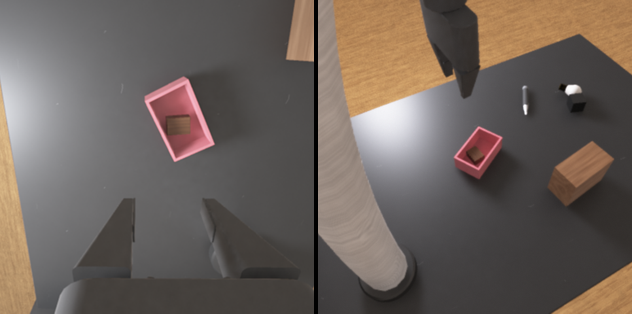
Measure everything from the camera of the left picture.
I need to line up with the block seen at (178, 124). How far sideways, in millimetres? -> Right: 31 millimetres
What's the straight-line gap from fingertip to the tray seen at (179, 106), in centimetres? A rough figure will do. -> About 18 centimetres
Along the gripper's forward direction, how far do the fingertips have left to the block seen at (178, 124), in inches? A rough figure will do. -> About 6 inches
